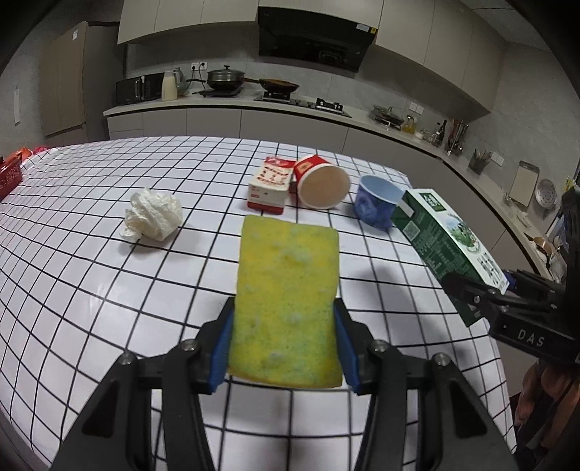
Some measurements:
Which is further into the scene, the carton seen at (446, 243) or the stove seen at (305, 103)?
The stove.
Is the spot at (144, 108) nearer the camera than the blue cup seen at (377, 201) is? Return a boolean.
False
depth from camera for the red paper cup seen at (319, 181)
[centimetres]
Approx. 28.6 cm.
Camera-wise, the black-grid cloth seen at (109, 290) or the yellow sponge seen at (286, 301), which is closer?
The yellow sponge.
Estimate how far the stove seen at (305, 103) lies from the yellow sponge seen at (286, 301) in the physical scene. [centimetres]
Approx. 173.3 cm.
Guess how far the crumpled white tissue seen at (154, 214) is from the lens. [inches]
Approx. 7.5 in.
